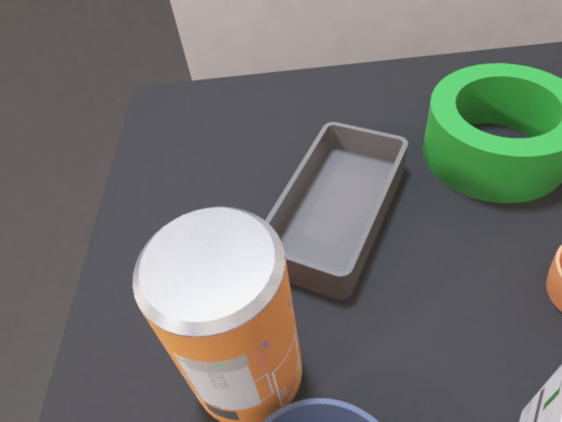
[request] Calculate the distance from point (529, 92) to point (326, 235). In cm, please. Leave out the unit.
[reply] 20.3
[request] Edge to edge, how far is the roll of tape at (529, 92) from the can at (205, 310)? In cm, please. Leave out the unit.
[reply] 17.7
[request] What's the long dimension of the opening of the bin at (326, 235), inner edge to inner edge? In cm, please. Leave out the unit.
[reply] 13.3
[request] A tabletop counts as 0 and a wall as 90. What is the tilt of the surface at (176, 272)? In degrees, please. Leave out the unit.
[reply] 0
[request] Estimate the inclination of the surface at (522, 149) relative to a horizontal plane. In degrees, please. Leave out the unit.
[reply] 0
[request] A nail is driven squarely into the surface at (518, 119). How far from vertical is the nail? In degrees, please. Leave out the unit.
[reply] 90
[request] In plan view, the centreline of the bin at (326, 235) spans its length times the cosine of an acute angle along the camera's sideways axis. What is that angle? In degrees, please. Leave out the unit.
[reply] 64
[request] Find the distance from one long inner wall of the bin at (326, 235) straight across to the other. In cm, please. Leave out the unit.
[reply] 6.3
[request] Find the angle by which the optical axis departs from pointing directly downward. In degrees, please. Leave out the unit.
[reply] 41
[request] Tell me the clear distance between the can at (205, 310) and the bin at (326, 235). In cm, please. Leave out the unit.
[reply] 3.5
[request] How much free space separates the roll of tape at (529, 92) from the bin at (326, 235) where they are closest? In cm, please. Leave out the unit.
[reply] 1.9
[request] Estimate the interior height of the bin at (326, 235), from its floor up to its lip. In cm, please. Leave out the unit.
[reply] 2.5
